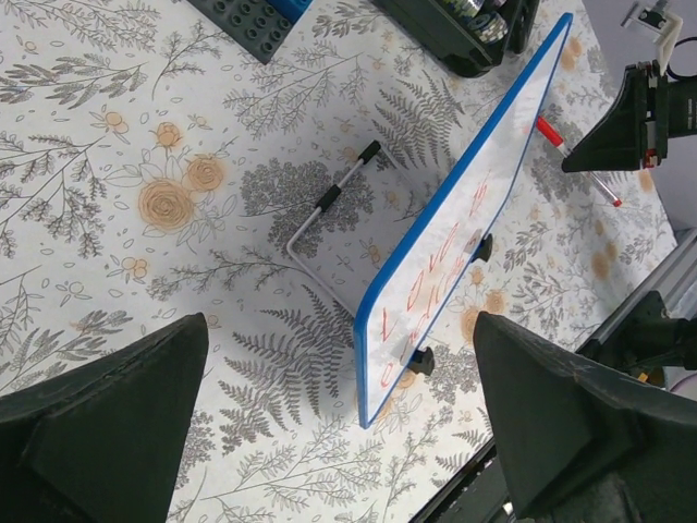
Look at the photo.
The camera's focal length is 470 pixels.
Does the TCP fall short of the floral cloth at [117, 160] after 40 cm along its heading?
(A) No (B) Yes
A
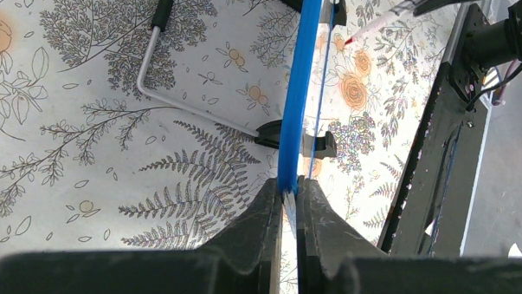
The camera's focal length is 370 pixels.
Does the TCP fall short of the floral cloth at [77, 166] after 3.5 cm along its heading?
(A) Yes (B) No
A
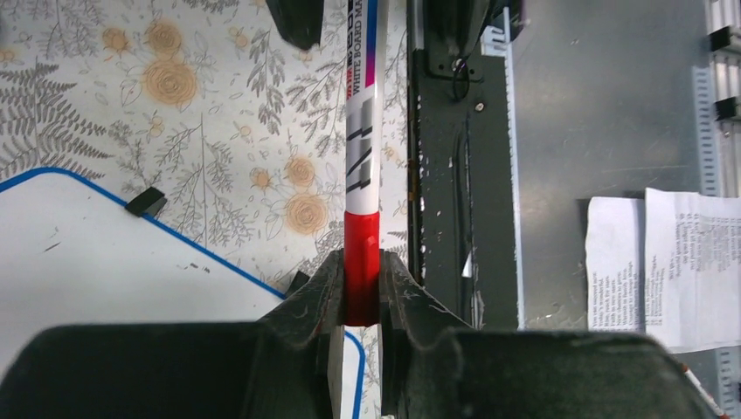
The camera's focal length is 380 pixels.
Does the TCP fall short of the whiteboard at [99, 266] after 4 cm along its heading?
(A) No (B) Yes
B
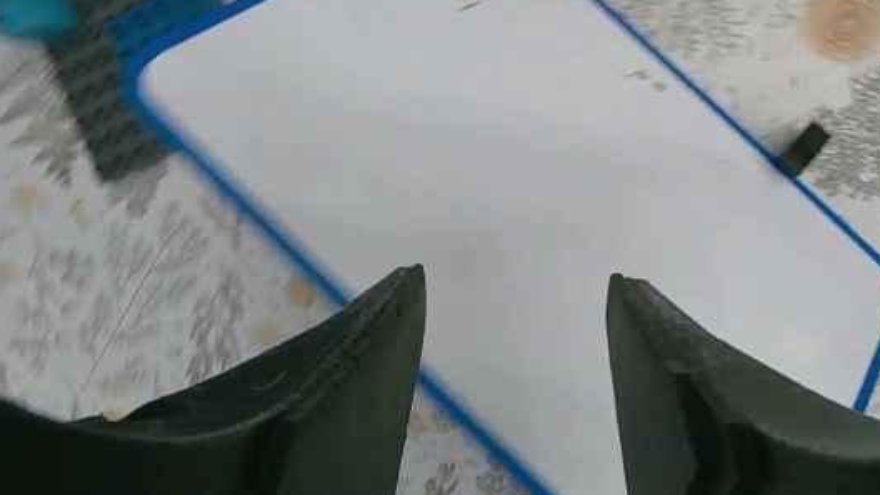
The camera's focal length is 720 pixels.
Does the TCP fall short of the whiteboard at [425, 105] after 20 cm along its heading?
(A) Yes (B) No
B
